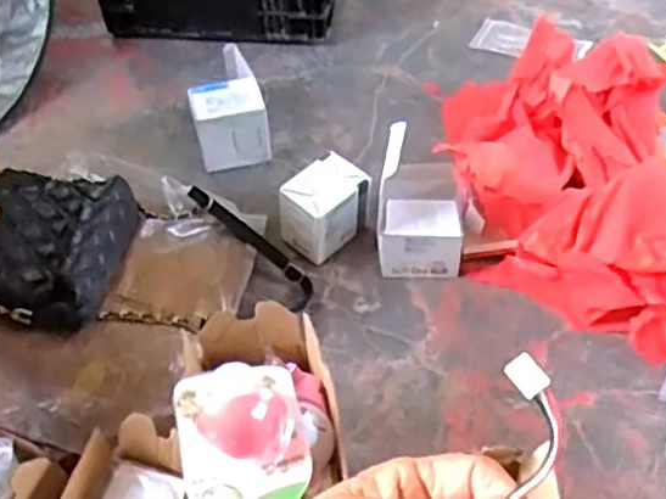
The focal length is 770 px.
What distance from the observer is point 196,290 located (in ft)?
3.022

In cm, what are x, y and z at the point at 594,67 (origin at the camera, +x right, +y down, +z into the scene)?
(38.7, -26.9, 113.2)

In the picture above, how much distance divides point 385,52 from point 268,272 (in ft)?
1.809

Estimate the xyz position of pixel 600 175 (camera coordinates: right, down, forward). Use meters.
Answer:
(0.362, -0.100, 1.034)

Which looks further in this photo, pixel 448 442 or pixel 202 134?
pixel 202 134

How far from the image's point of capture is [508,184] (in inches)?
39.61

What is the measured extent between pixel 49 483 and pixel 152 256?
12.53 inches

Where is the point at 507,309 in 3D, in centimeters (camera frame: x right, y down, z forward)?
(21.6, 7.5, 95.1)

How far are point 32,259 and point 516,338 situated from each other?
56.4 cm

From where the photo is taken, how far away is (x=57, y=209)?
3.008ft

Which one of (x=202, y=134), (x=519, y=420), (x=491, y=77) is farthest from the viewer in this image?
(x=491, y=77)

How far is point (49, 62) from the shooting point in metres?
1.394

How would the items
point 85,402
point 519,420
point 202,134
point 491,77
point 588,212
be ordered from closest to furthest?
point 85,402 → point 519,420 → point 588,212 → point 202,134 → point 491,77

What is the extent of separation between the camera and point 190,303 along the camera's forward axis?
0.891 metres

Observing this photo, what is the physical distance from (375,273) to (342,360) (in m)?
0.143

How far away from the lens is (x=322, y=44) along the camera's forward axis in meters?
1.403

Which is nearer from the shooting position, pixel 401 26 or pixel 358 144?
pixel 358 144

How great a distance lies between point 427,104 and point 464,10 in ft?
1.045

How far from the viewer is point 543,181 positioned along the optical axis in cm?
100.6

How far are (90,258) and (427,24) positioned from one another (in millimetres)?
850

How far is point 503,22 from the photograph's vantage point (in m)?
1.410

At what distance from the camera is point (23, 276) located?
82.6 centimetres

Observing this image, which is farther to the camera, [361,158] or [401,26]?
[401,26]
